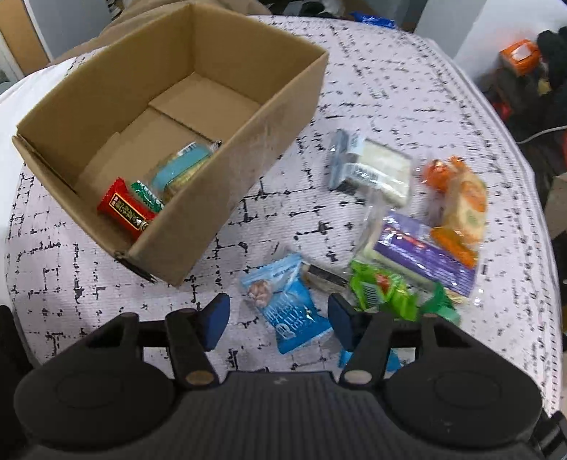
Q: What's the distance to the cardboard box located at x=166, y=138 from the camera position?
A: about 9 inches
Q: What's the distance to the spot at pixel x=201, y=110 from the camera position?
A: about 9 inches
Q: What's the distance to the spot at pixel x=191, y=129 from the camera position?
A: about 9 inches
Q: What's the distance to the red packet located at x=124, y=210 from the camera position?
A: about 7 inches
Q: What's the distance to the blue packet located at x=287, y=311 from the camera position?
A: about 6 inches
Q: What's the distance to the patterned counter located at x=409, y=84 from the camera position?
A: about 12 inches
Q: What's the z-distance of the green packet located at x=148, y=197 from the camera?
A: about 7 inches
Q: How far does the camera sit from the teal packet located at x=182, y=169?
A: about 7 inches
